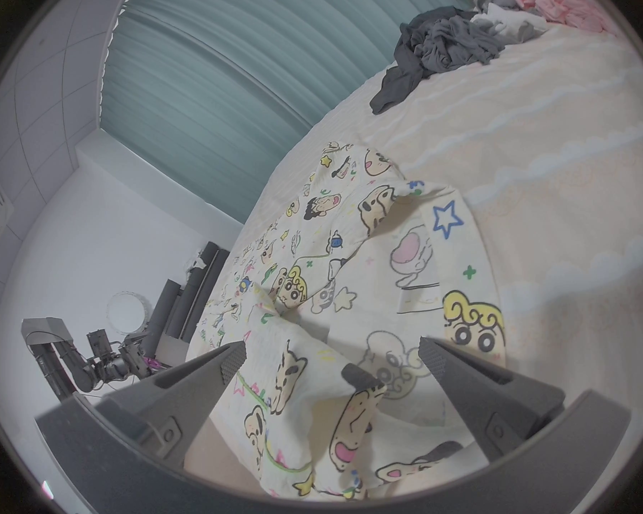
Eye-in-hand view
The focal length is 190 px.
Input: Point column 462, row 272 is less than 18 cm from camera, true?
Output: yes
Input: Is point column 208, row 167 or point column 341, row 298 the nearer one?
Output: point column 341, row 298
Input: Which object, point column 456, row 201 or point column 267, row 355, has more distance to the camera?
Output: point column 267, row 355
